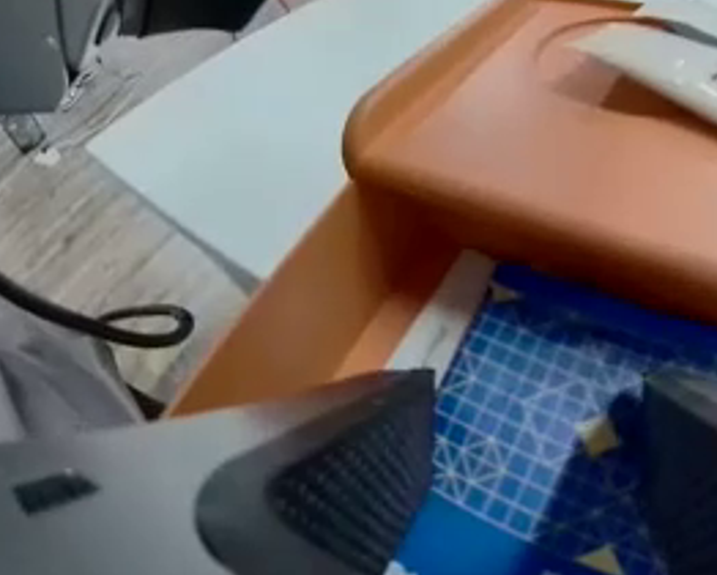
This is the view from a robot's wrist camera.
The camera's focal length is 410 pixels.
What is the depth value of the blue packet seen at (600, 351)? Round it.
10 cm
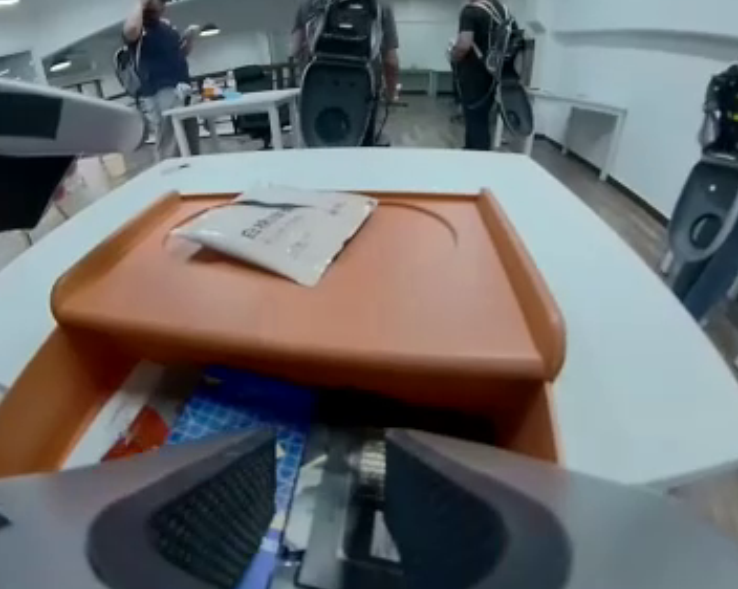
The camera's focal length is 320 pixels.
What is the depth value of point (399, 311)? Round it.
13 cm
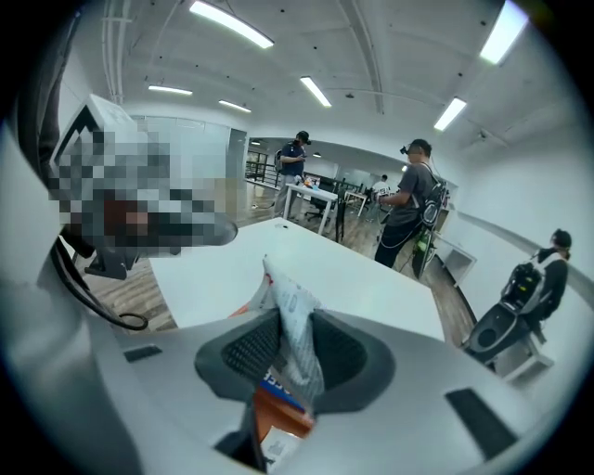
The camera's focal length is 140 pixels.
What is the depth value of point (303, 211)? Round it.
352 cm
